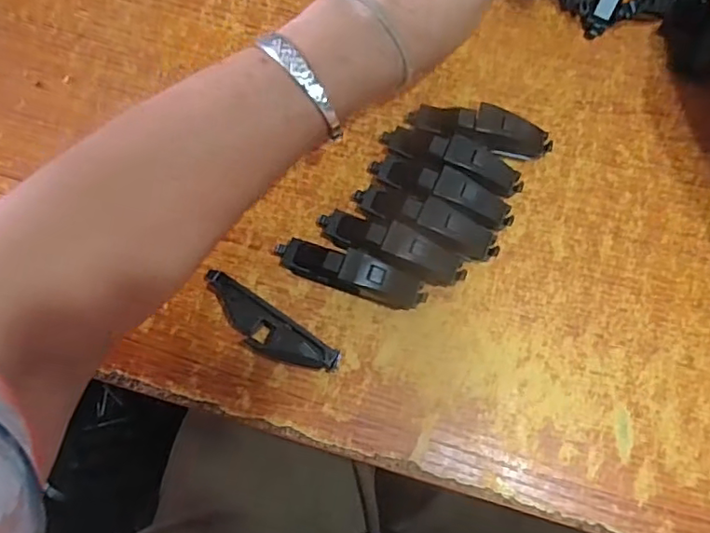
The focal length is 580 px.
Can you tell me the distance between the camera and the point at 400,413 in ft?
0.99

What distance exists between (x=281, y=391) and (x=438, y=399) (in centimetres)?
8.1

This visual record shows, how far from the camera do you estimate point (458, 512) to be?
48.4 centimetres

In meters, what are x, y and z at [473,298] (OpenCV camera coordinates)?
(0.065, 0.018, 0.319)

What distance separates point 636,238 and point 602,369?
0.260 ft

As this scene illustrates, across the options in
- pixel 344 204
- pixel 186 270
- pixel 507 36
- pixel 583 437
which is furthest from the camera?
pixel 507 36

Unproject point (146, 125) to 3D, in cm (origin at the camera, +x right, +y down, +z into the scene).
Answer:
(-9.0, -6.1, 25.3)

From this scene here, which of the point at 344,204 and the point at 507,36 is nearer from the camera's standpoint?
the point at 344,204

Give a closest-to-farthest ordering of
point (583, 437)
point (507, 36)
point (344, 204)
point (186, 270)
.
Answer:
point (186, 270), point (583, 437), point (344, 204), point (507, 36)

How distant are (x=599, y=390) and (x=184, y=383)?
0.22m

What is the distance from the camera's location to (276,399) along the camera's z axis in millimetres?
302

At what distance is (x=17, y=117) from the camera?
34.1 cm

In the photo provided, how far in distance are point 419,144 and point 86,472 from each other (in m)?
0.62

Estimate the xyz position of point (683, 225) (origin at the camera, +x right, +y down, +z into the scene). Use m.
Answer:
(0.188, -0.023, 0.334)

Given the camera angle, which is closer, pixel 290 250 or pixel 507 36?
pixel 290 250

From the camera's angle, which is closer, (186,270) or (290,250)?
(186,270)

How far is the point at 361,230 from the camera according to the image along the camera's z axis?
31.1 cm

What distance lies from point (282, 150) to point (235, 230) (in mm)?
71

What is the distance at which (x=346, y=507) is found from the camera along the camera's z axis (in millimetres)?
452

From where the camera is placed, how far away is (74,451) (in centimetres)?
71.1

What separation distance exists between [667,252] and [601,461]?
0.404 ft

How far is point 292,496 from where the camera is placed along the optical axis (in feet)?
1.36

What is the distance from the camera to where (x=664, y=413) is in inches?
12.01
